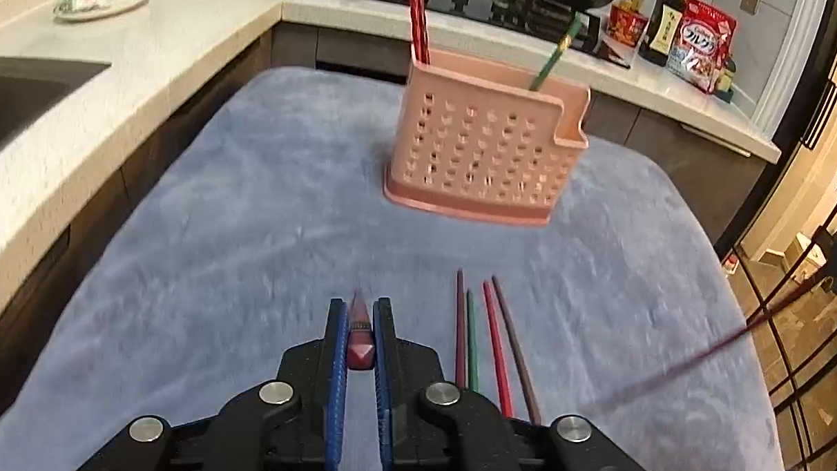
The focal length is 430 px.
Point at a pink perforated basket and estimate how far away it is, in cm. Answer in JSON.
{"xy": [486, 152], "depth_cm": 37.3}
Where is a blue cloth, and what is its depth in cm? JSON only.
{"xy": [234, 276], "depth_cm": 32.3}
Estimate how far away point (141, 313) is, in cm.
28.0
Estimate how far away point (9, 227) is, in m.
0.24
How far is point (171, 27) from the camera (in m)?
0.58
